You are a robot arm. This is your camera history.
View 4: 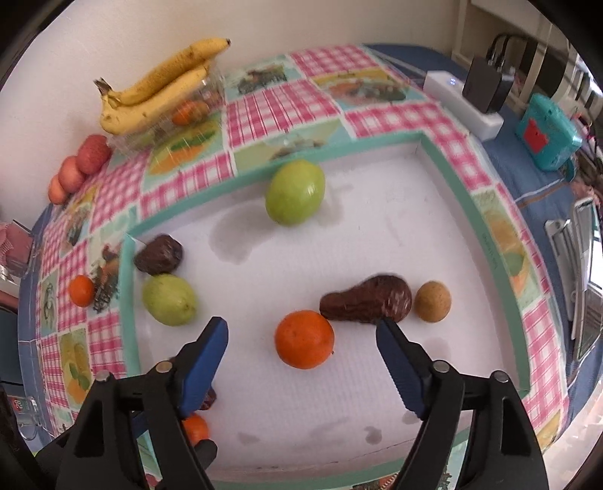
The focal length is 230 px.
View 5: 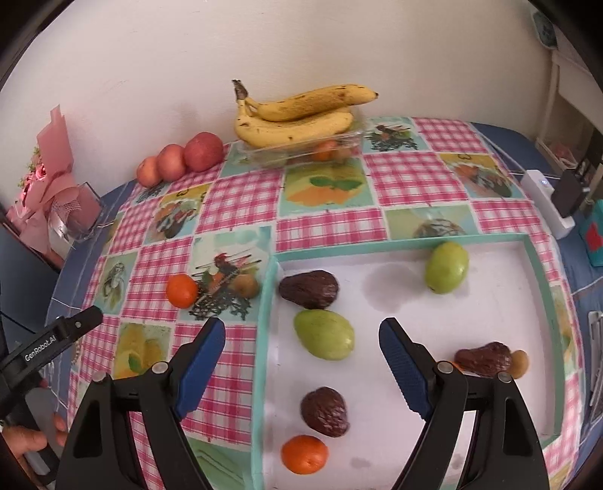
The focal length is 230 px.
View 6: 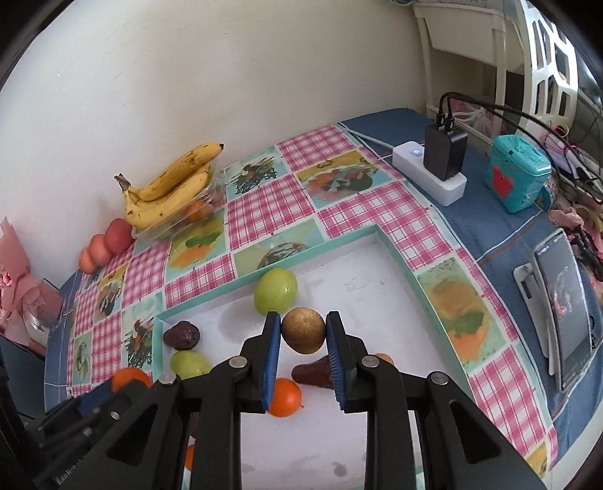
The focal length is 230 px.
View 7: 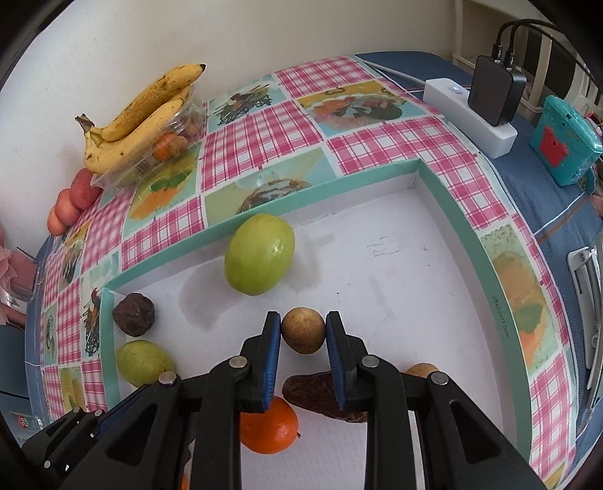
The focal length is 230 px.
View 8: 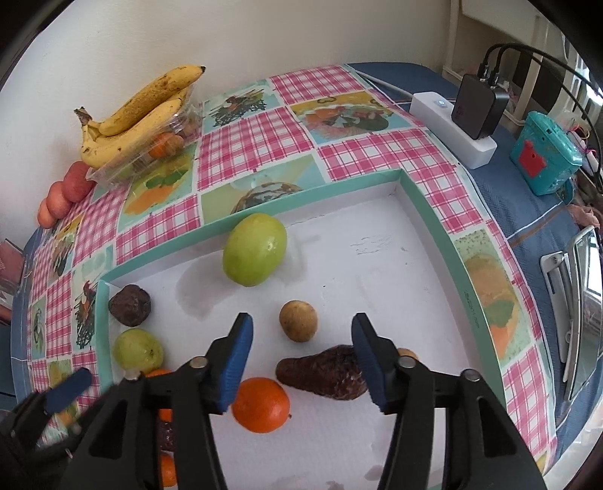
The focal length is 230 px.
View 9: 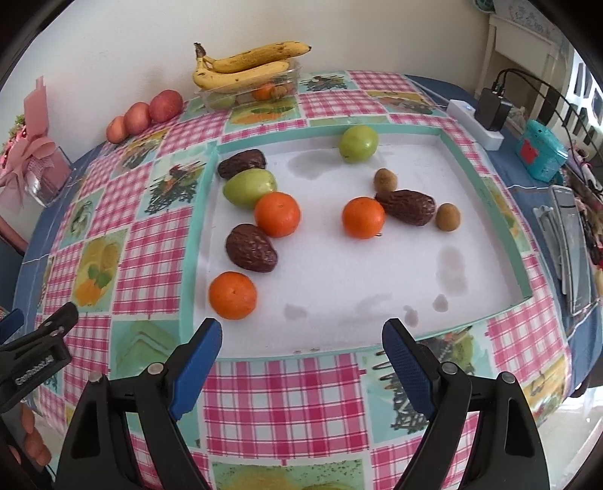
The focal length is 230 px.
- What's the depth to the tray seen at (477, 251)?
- 7.0in
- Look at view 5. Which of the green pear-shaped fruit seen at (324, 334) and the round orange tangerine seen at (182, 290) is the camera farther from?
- The round orange tangerine
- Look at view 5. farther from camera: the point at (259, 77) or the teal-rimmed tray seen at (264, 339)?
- The point at (259, 77)
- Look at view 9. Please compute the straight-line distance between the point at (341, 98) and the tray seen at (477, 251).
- 12.3in
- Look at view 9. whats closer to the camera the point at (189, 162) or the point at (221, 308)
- The point at (221, 308)
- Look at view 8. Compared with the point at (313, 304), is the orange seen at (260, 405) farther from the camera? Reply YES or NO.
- NO
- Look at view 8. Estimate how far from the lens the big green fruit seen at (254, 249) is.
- 5.5in
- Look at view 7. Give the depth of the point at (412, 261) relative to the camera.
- 5.4in
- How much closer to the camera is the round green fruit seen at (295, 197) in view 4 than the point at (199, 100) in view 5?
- 8.0in
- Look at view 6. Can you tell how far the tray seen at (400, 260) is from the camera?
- 8.2in
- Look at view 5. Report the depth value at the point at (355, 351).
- 7.3in
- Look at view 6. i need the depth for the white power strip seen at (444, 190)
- 9.4in
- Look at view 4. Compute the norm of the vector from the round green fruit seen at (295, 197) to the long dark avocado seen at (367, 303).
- 3.2in
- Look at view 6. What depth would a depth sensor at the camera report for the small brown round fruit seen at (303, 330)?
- 4.5in
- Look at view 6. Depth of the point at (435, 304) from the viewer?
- 7.8in
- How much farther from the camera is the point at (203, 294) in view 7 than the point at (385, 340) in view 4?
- 2.6in
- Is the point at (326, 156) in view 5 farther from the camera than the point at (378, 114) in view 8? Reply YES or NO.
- YES
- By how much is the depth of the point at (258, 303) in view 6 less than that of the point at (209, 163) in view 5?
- 6.6in
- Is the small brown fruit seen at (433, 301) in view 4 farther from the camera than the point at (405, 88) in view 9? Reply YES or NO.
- NO
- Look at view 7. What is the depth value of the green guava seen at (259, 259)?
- 5.0in
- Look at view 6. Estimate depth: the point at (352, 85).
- 15.0in
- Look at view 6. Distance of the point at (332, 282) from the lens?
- 9.5in
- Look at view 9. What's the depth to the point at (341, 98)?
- 12.4in
